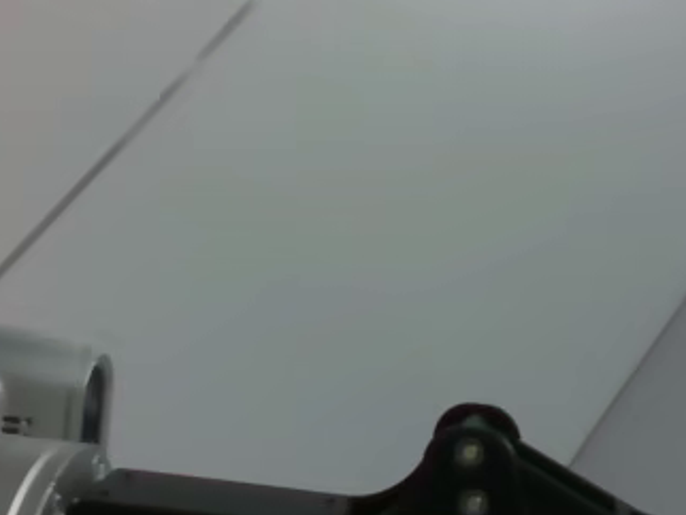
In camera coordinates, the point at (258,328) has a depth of 75.6 cm.
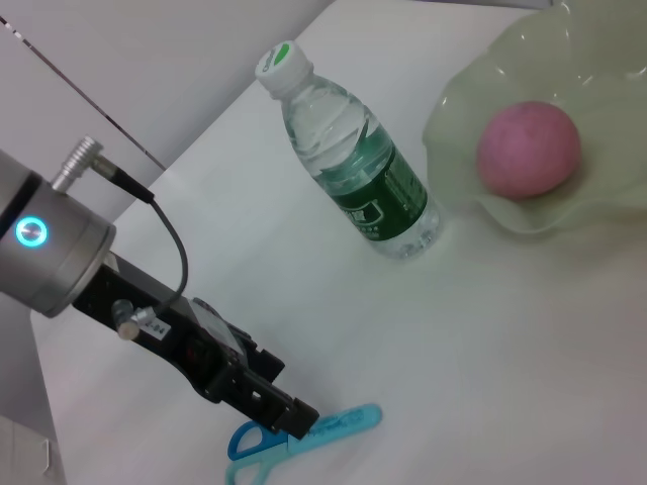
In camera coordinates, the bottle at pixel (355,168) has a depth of 39.6 cm.
